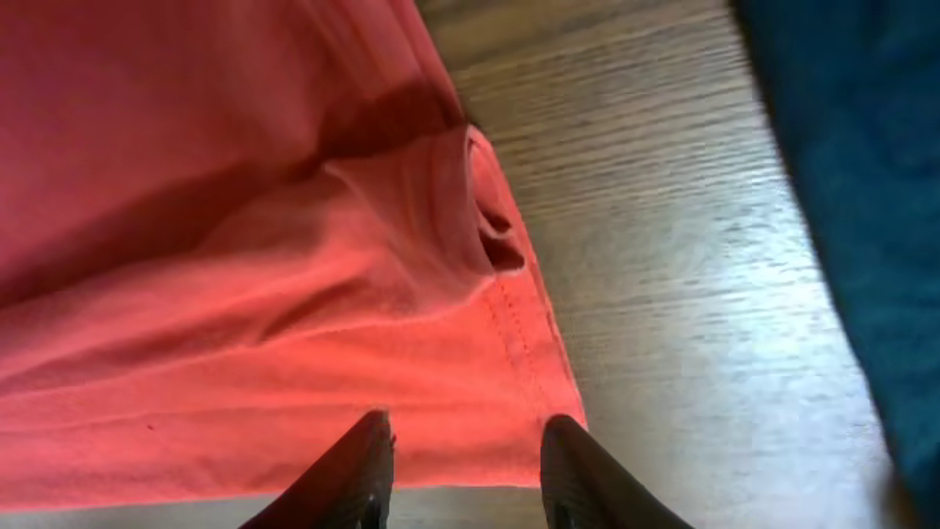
How do I reposition the tool tip sideways and up or down so it's aimed at the dark navy garment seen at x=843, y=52 (inches)? Answer in a sentence. Adjust 2.9 inches right and 2.8 inches up.
In the direction the gripper is pointing, how far off is the dark navy garment (inches)? Answer in a sentence. That'd be 1.2 inches.
